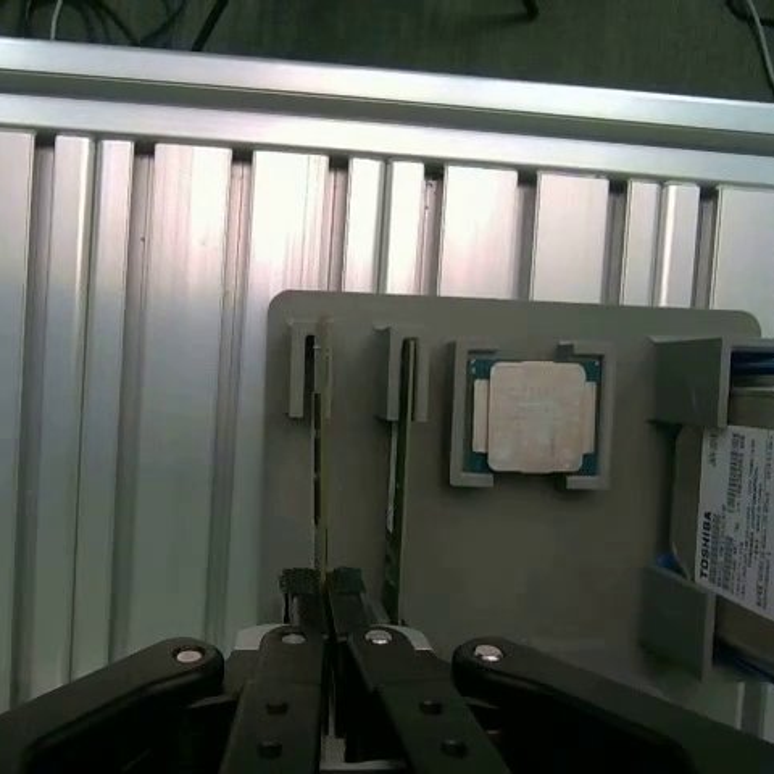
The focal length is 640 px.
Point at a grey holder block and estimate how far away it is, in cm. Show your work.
Position in the image: (676, 608)
Opposite edges: (674, 663), (679, 576)
Apparent size = √((679 - 674)² + (663 - 576)²) = 87 px
Physical size ≈ 3.4 cm
Distance from the camera = focal length × physical size / apparent size = 640 × 3.4 / 87 = 25.0 cm
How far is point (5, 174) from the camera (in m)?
0.256
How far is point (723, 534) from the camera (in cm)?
22.7
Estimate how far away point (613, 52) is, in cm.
109.8
